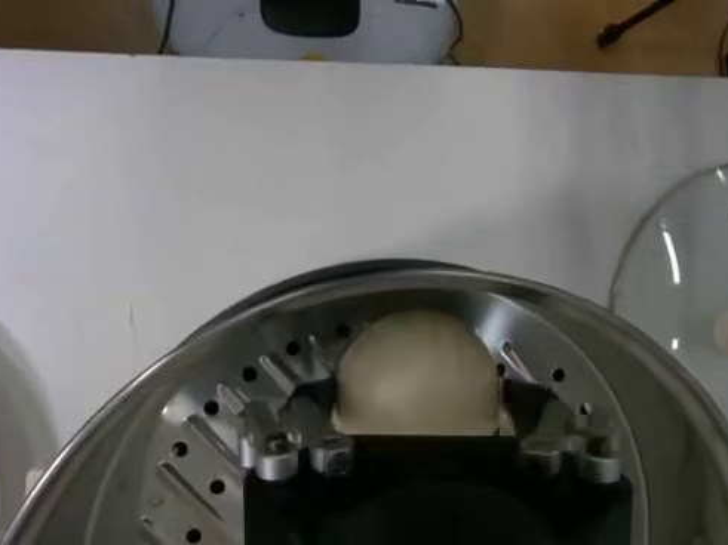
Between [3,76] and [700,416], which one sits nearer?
[700,416]

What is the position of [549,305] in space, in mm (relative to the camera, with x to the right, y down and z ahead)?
(69, 12, 175)

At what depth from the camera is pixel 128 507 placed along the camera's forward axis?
8.48 inches

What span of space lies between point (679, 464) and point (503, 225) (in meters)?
0.22

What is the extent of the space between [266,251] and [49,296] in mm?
152

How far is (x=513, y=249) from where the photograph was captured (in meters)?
0.39

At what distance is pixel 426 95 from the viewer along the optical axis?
383 mm

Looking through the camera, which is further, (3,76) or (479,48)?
(479,48)

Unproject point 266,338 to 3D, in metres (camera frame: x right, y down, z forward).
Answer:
(-0.044, 0.030, 0.225)

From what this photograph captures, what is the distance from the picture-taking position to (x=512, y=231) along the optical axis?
15.33 inches

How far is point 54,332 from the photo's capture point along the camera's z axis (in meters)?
0.36

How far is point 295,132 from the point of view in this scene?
372 mm

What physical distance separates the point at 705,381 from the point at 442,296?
1.034 feet

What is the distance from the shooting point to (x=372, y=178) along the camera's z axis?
379mm

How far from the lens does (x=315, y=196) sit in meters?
0.38

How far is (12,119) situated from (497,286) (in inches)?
14.10

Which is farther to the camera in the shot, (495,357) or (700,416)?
(495,357)
